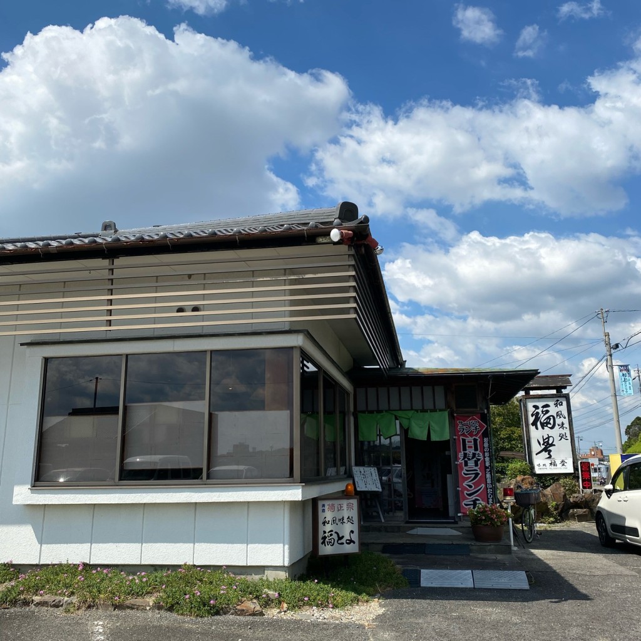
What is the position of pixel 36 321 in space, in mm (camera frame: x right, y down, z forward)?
(-3630, 12, 7328)

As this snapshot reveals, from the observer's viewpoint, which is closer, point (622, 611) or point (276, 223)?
point (622, 611)

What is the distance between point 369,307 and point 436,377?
4920 millimetres

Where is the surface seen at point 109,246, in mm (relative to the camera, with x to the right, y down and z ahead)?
(-2561, -894, 6969)

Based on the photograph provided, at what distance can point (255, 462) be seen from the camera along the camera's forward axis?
7.03 metres

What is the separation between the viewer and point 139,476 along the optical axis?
7.14 metres

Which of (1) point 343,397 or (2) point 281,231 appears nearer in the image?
(2) point 281,231

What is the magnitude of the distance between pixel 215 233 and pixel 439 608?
4.96 metres

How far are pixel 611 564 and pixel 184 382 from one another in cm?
748

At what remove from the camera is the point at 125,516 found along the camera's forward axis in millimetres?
7062

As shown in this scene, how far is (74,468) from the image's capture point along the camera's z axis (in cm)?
733

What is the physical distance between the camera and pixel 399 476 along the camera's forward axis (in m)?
13.0

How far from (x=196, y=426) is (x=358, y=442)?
21.3 feet

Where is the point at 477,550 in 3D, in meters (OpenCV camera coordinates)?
(2.76, 4.05, 10.10)

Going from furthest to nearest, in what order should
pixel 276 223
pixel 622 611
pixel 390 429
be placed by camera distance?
pixel 390 429 > pixel 276 223 > pixel 622 611

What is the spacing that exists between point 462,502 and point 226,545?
7.33 metres

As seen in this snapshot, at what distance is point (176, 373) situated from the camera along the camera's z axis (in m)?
7.38

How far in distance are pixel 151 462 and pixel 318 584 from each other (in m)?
2.52

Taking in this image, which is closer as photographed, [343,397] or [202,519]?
[202,519]

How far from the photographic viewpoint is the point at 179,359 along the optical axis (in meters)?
7.42

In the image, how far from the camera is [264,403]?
7.17 m

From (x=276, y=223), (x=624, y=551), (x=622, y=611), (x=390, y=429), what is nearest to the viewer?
(x=622, y=611)

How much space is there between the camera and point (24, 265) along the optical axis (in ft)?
24.1
